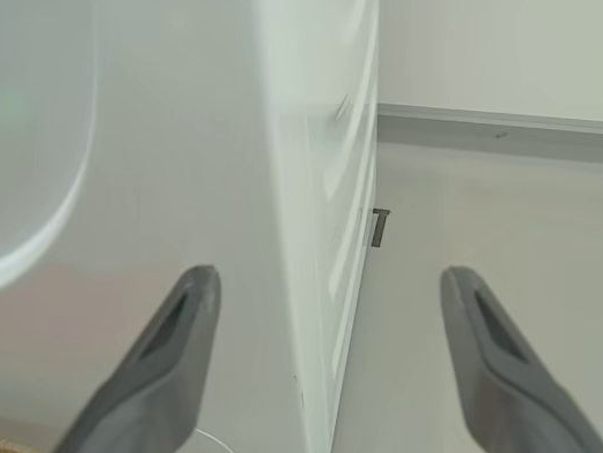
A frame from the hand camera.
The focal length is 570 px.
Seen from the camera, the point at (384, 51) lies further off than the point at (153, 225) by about 0.529m.
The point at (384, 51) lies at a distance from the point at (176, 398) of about 0.780m.
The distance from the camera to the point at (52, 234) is 0.292m.
